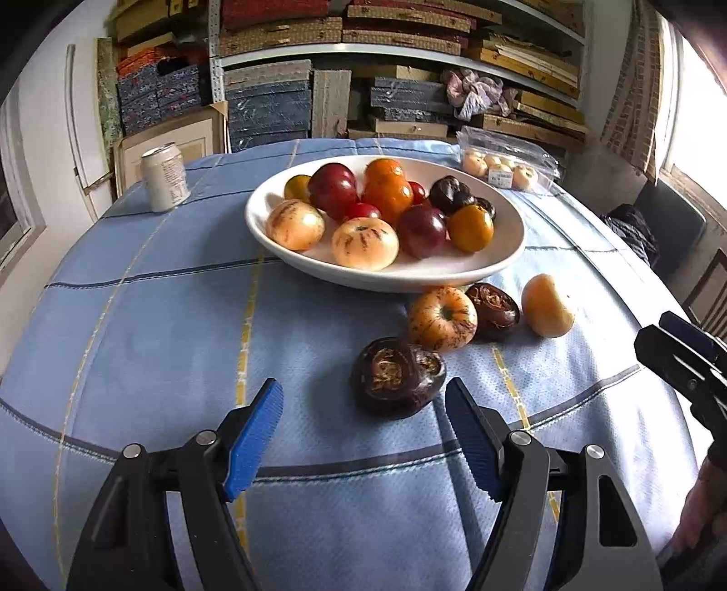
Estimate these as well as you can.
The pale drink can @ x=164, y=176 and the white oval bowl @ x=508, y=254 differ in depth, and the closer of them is the white oval bowl.
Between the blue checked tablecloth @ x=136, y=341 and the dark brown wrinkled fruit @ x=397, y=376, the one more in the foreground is the dark brown wrinkled fruit.
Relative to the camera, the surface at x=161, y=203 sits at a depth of 283 millimetres.
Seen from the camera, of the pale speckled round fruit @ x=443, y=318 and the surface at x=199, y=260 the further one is the surface at x=199, y=260.
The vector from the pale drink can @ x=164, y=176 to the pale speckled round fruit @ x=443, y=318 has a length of 369 millimetres.
